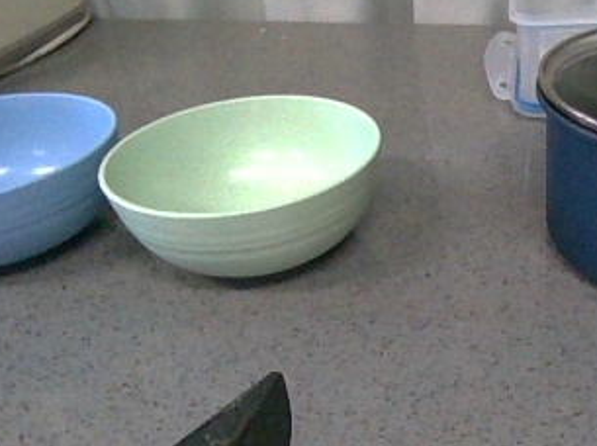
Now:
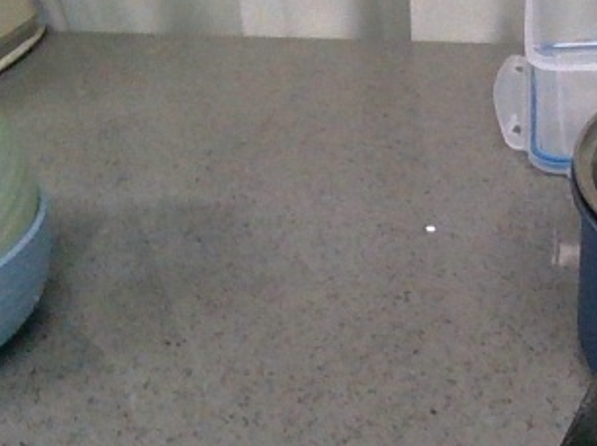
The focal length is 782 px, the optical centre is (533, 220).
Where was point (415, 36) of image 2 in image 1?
[417, 19]
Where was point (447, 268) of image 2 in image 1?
[441, 184]
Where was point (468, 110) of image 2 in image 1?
[463, 76]
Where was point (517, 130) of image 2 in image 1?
[503, 85]
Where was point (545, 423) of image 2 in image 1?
[517, 282]
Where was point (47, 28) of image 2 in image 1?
[93, 15]
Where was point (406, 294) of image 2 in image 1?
[407, 201]
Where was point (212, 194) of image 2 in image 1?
hidden
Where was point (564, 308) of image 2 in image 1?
[537, 209]
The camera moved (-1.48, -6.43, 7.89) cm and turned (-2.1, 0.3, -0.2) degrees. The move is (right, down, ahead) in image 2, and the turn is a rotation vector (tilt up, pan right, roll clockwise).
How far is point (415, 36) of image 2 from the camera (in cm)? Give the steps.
In image 1: (417, 19)
Lens distortion: small
Corrected for the turn = (417, 19) rotated by (2.1, -0.3, 0.2) degrees = (412, -12)
Disparity in y = -12 - 36 = -48 px
Pixels from centre = -12 - 220 = -232 px
Depth = (focal length × move down - pixels from centre × move ahead) / disparity = (782 × (-6.43) - (-232) × 7.89) / (-48) = (-5028.26 - (-1830.48)) / (-48) = -3197.78 / (-48) = 66.6 cm
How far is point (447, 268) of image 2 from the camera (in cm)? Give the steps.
In image 1: (441, 184)
Lens distortion: small
Corrected for the turn = (441, 184) rotated by (2.1, -0.3, 0.2) degrees = (437, 155)
Disparity in y = 155 - 268 = -113 px
Pixels from centre = 155 - 220 = -65 px
Depth = (focal length × move down - pixels from centre × move ahead) / disparity = (782 × (-6.43) - (-65) × 7.89) / (-113) = (-5028.26 - (-512.85)) / (-113) = -4515.41 / (-113) = 40.0 cm
